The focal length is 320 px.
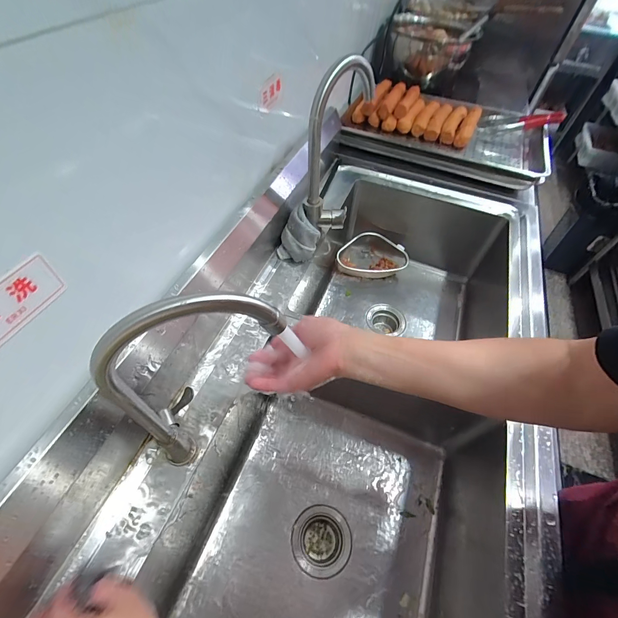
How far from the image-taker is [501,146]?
41.90 inches

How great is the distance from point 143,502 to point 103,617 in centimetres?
12.0

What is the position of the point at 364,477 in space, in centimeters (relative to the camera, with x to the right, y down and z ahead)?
(11.5, 35.1, 67.8)

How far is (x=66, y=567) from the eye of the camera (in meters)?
0.373

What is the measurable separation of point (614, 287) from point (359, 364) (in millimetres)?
2176

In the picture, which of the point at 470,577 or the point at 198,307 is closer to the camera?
the point at 198,307

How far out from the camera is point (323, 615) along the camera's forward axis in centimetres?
55.1

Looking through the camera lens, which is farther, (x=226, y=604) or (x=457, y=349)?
(x=226, y=604)

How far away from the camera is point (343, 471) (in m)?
0.683

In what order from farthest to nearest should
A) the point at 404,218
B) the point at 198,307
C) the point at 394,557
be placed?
1. the point at 404,218
2. the point at 394,557
3. the point at 198,307

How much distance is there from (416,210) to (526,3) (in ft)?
2.686

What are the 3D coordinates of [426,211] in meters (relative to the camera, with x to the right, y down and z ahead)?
(0.420, -0.348, 1.161)

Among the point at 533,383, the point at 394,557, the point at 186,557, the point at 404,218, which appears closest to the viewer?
the point at 533,383

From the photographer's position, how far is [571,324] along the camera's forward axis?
1.740m

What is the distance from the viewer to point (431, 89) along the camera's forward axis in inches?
48.83

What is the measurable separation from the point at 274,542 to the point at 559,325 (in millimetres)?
1852

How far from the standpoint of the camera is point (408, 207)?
115.1cm

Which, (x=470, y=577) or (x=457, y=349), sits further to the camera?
(x=470, y=577)

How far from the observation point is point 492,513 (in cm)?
61.7

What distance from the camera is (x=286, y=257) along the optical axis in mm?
696

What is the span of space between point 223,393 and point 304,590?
1.268ft

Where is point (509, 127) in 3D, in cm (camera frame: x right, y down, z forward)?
(64.2, -58.3, 104.2)

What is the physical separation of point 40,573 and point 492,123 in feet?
4.881
